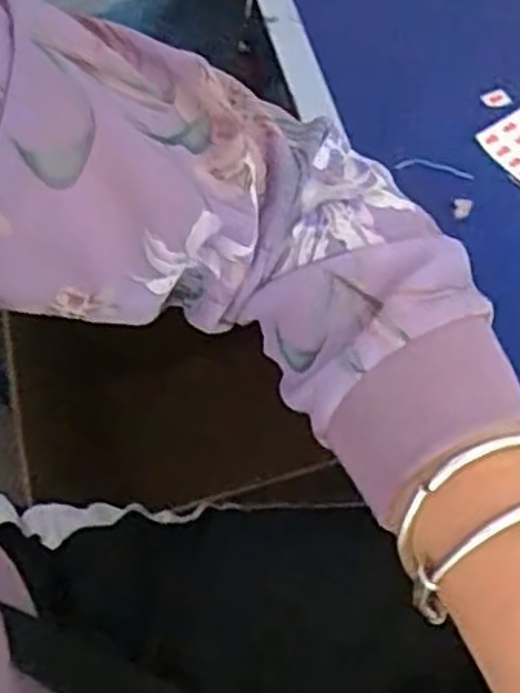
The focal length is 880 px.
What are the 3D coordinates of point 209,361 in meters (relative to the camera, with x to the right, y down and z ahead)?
(-0.051, 0.014, 0.909)

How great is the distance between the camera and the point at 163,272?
0.302m

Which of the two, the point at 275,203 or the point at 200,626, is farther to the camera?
the point at 200,626

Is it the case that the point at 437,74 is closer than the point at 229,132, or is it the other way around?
the point at 229,132

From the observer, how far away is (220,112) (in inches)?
11.98

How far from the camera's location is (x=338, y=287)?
31.3 centimetres

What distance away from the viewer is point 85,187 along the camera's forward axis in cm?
26.9

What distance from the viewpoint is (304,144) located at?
33.3cm

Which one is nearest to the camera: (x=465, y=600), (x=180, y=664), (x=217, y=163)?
(x=465, y=600)

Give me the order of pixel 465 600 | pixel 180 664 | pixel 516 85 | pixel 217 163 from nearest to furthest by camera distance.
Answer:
1. pixel 465 600
2. pixel 217 163
3. pixel 516 85
4. pixel 180 664

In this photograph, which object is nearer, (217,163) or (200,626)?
(217,163)

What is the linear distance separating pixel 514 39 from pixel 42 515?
0.400 m

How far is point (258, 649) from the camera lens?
509 millimetres

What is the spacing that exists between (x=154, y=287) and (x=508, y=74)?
0.823ft

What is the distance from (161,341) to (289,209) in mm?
605

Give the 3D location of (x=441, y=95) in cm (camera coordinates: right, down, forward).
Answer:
(9.4, -13.1, 44.6)

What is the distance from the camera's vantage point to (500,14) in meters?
0.465

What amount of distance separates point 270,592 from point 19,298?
306 millimetres

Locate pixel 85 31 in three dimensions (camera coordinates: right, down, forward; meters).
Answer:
(-0.058, -0.106, 0.291)

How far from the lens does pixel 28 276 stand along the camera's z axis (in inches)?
11.01

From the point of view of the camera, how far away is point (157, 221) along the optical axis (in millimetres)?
289

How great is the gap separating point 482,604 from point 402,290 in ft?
0.339

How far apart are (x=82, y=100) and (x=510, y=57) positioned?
272 mm
